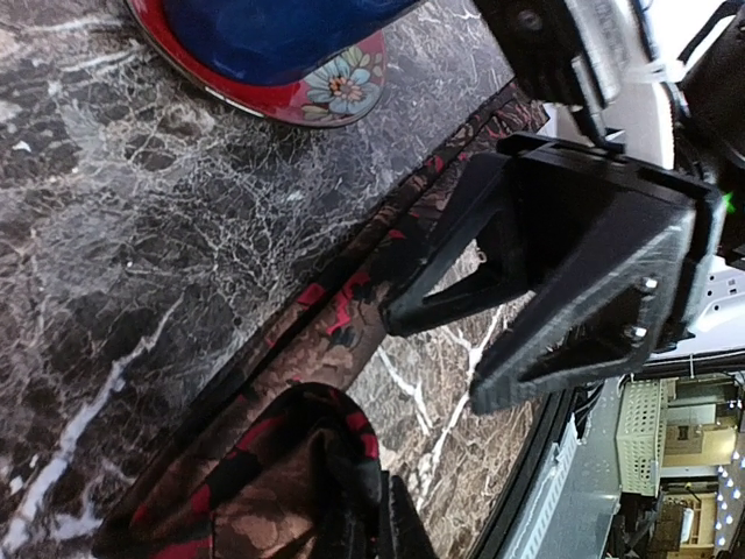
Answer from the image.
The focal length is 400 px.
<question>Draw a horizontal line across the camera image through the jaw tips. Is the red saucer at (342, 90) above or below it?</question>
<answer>Above</answer>
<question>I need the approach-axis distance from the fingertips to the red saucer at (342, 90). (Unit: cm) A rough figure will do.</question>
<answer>15 cm</answer>
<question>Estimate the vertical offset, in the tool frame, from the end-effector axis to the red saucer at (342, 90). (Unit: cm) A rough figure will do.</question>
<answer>10 cm up</answer>
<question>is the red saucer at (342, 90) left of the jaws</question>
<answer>Yes</answer>
